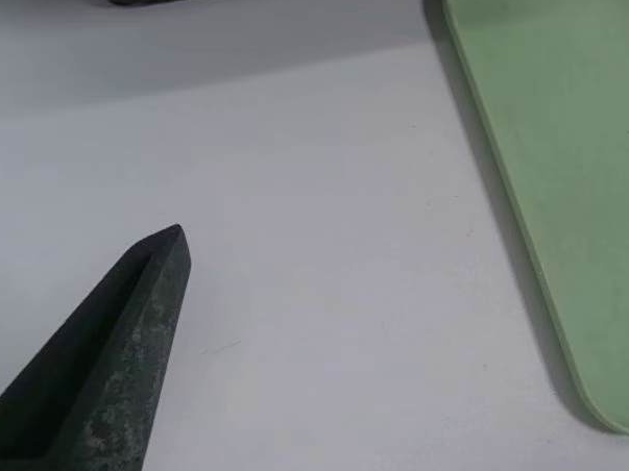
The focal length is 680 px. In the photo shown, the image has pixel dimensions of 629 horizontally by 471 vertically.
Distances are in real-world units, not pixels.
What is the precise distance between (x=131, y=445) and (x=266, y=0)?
0.30 meters

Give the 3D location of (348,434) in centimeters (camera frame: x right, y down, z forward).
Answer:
(1.6, 8.7, 29.0)

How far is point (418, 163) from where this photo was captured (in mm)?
334

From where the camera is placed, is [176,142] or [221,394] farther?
[176,142]

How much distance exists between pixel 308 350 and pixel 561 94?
19.1cm

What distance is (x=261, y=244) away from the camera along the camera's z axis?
316 millimetres

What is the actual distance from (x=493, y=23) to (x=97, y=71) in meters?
0.20

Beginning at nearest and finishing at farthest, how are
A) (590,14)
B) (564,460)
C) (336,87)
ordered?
(564,460), (336,87), (590,14)

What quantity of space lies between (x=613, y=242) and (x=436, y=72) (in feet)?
0.41

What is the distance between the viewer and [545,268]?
317mm

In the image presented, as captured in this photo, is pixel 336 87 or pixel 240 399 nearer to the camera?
pixel 240 399

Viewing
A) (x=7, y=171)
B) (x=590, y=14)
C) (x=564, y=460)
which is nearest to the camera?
(x=564, y=460)

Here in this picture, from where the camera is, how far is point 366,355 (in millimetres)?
302

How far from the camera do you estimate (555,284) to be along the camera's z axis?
31.5 centimetres

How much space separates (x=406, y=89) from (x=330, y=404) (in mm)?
164

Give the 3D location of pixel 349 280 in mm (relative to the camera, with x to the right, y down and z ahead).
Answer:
(17, 21, 313)

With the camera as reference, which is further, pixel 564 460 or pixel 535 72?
pixel 535 72

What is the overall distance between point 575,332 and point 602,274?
0.112 feet

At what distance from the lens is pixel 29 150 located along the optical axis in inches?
12.78

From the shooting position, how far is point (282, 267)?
1.027ft

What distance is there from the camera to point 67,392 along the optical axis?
8.8 centimetres

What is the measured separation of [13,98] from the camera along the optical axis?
0.33m

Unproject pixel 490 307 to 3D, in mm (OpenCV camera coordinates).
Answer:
(84, 34, 312)
